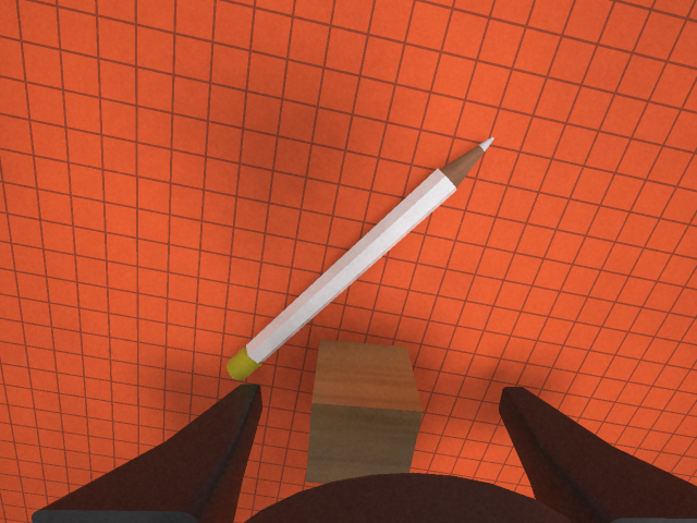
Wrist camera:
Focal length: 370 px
- The spot at x=35, y=92 or the spot at x=65, y=473, which one's closer?
[A] the spot at x=35, y=92
[B] the spot at x=65, y=473
- A
- What's the z-distance of the pencil located at x=355, y=262 from the camera?
[A] 0.10 meters
[B] 0.03 meters
[C] 0.06 meters
- A
- Could you check if the spot at x=619, y=360 is closer to the camera than 0.2 meters?
[A] Yes
[B] No
- A
- How much distance separates the camera from the spot at x=334, y=352?
[A] 0.18 meters
[B] 0.11 meters
- B
- Can you estimate how far the cube located at x=362, y=412 is from the pencil located at x=355, y=262?
[A] 0.04 meters
[B] 0.06 meters
- A
- Let me check the distance from the spot at x=619, y=360 to the spot at x=404, y=255.
[A] 0.01 meters
[B] 0.04 meters
[C] 0.08 meters
[D] 0.02 meters
- C
